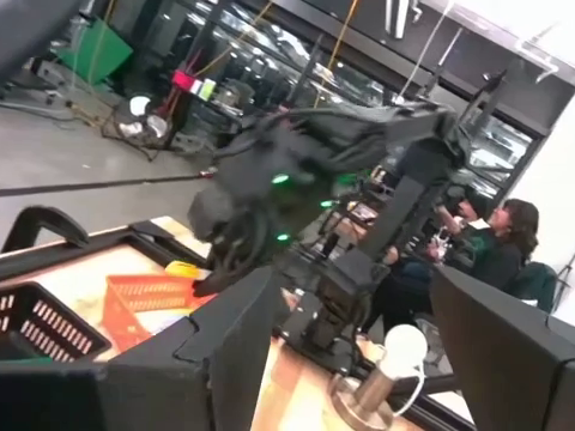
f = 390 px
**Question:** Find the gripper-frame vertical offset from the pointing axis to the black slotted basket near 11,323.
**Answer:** down: 16.9 cm

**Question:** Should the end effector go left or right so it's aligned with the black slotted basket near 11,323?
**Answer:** left

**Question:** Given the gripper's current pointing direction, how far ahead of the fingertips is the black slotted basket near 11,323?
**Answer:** roughly 22.0 cm

